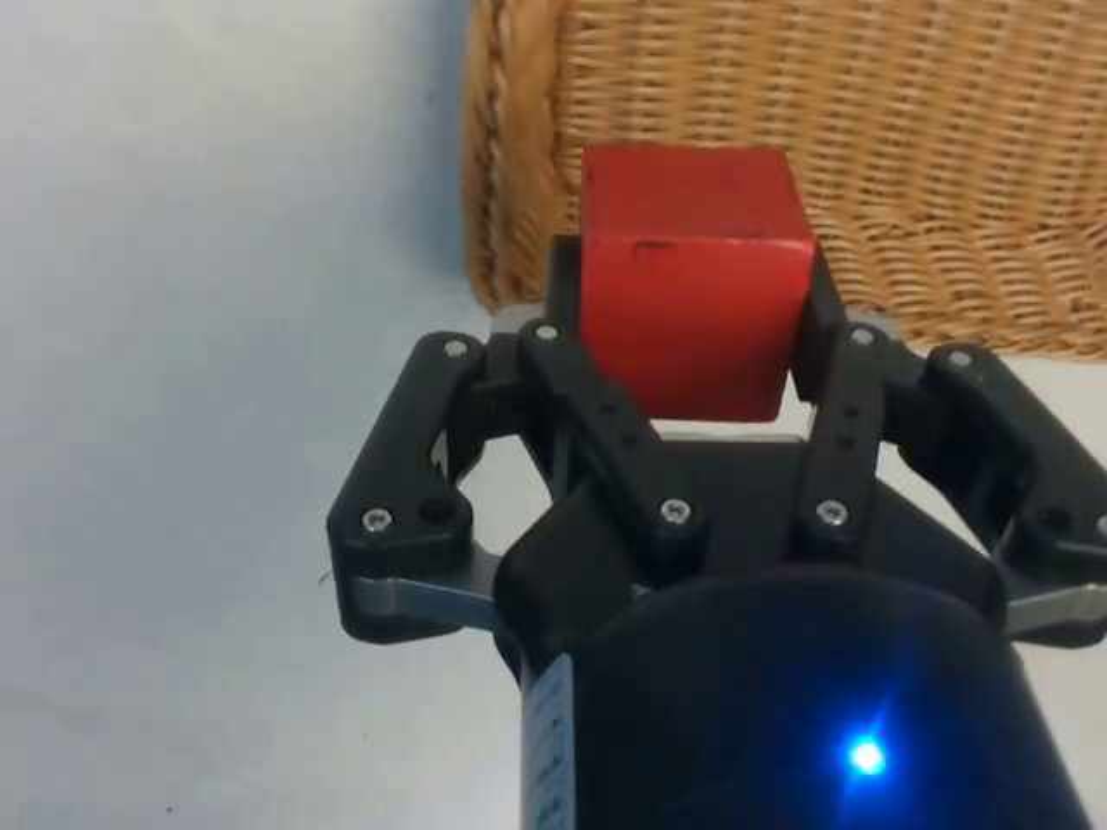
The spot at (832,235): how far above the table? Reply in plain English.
Measured up from the table, the spot at (832,235) is at 1.8 cm.
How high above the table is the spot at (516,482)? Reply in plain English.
The spot at (516,482) is 0.0 cm above the table.
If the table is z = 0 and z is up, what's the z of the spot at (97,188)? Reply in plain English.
The spot at (97,188) is 0.0 cm above the table.
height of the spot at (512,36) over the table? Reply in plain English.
Measured up from the table, the spot at (512,36) is at 6.2 cm.
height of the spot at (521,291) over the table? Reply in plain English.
The spot at (521,291) is 5.5 cm above the table.
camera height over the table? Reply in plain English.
The lens's height over the table is 38.6 cm.
